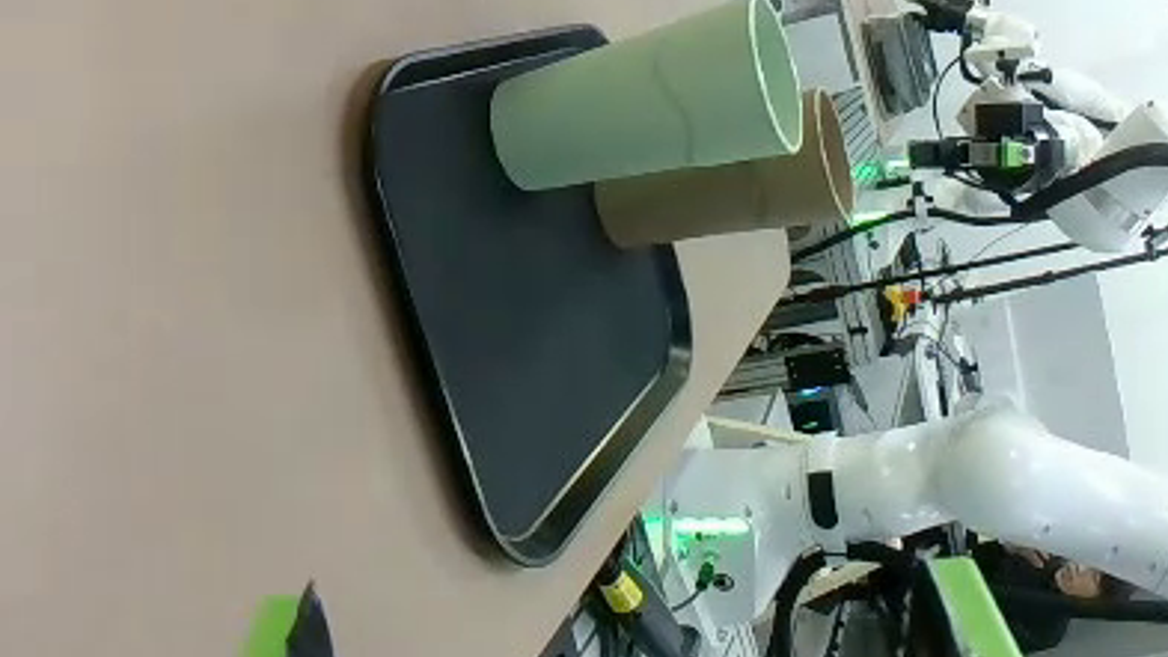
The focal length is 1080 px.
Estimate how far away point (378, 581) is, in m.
0.423
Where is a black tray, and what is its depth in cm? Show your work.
Location: (551, 334)
Opposite edges: (462, 48), (605, 489)
Span in pixels = √((605 − 462)² + (489 − 48)²) = 464 px
True span ≈ 26.2 cm
Depth = focal length × true span / span in pixels = 1080 × 26.2 / 464 = 61.0 cm
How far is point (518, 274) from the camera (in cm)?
58.9
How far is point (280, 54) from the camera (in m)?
0.435
